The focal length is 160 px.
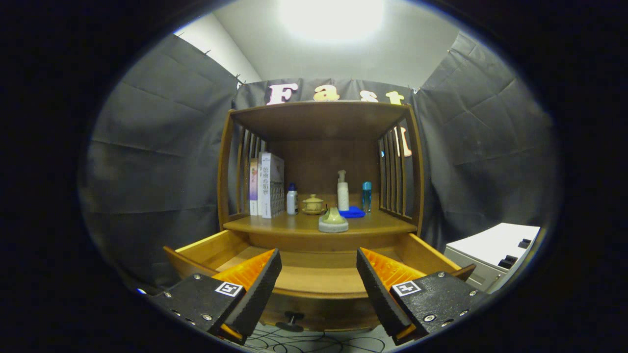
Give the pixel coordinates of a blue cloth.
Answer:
[352, 212]

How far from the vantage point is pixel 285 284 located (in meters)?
0.288

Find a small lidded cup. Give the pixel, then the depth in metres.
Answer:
(313, 204), 0.589 metres

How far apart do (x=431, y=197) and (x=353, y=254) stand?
39.86 inches

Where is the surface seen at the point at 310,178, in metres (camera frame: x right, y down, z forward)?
(-0.030, -0.022, 0.718)

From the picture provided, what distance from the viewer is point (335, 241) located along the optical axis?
44.9cm

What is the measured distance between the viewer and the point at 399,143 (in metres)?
0.463

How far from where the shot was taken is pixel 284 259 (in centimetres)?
41.6

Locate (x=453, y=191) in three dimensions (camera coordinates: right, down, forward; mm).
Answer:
(961, 69, 833)

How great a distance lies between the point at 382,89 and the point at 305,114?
1.233m

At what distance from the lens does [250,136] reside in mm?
555

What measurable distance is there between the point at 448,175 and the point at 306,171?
1.022m

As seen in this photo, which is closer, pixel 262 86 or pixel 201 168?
pixel 201 168

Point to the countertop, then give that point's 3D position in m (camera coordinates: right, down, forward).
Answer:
[378,224], at (0.172, 0.135, 0.416)

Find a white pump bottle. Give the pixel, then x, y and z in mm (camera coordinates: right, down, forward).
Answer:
(342, 191), at (99, 38, 625)

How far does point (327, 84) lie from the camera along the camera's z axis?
1186mm

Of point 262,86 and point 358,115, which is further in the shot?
point 262,86

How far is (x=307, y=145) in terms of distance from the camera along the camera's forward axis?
0.726 meters

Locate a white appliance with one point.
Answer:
(496, 247)

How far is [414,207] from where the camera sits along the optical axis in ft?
1.208

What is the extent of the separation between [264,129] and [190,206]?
0.710 metres

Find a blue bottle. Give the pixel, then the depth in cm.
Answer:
(366,196), 60.7 cm

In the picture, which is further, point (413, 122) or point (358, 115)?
point (358, 115)
